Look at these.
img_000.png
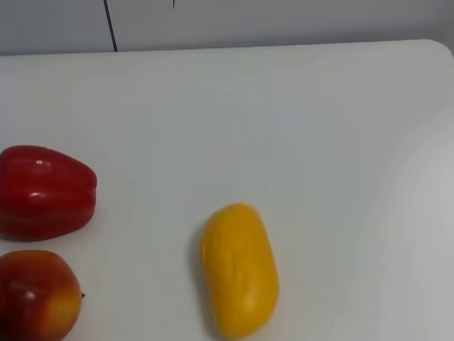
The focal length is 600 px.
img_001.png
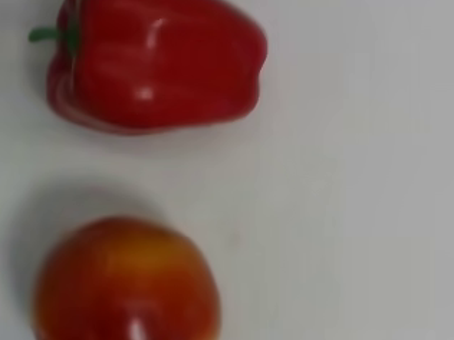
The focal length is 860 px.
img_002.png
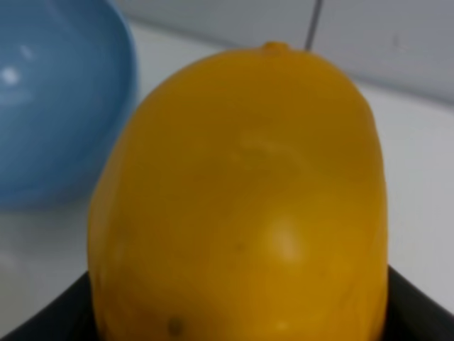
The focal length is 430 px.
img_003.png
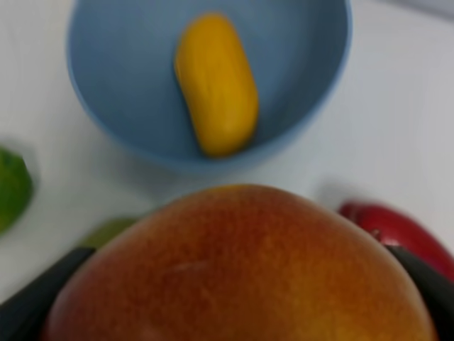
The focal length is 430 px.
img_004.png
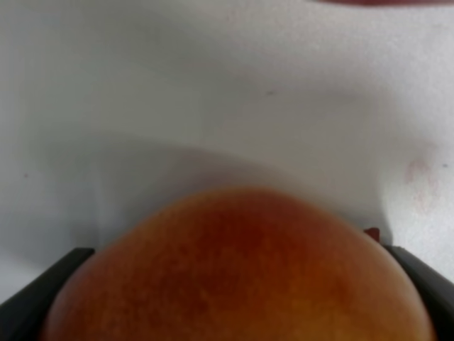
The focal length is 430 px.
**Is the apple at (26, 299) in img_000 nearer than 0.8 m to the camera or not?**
Yep.

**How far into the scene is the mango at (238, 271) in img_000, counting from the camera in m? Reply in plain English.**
It's 0.468 m away.

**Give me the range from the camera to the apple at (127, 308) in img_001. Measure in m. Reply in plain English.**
0.315 m or so.

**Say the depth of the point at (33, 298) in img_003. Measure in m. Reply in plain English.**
Approximately 0.089 m.

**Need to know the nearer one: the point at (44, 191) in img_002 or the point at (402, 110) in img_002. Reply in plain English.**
The point at (44, 191) in img_002 is the nearer one.

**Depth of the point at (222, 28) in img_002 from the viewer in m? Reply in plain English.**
Around 0.413 m.

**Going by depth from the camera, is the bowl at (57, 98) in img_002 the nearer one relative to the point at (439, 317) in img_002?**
Nope.

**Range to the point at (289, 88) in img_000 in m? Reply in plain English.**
Close to 0.671 m.

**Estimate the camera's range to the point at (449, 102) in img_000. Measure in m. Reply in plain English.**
The point at (449, 102) in img_000 sits about 0.649 m away.

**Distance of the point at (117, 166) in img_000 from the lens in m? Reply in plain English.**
It's roughly 0.604 m from the lens.

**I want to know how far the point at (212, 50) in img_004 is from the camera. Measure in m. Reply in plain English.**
Depth: 0.099 m.

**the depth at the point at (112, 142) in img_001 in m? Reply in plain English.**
The depth is 0.394 m.

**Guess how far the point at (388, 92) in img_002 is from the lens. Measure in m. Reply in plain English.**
About 0.439 m.

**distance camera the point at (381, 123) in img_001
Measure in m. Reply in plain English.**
Depth: 0.402 m.

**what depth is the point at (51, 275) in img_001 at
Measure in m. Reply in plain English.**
The point at (51, 275) in img_001 sits about 0.327 m away.

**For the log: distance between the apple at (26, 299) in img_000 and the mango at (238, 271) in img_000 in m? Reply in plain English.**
Straight line: 0.157 m.

